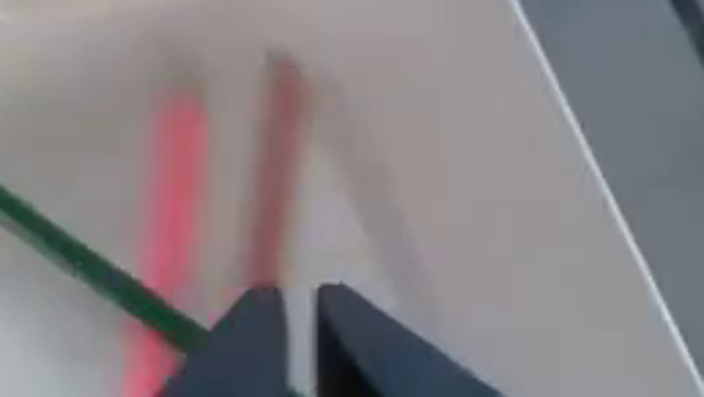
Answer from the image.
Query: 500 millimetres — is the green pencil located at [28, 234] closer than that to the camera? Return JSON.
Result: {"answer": true}
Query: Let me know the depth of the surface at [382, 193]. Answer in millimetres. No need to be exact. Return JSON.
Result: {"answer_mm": 235}
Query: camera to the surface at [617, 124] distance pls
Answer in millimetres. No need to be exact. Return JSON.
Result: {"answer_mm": 1519}
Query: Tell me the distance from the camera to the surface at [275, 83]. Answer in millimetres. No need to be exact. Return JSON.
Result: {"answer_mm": 239}
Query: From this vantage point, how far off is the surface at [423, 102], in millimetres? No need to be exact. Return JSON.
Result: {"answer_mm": 214}
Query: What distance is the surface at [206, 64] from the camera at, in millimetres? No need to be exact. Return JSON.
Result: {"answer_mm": 230}
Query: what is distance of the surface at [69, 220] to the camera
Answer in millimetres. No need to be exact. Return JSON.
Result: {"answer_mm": 208}
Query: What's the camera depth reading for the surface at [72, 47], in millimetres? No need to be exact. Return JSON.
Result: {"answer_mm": 220}
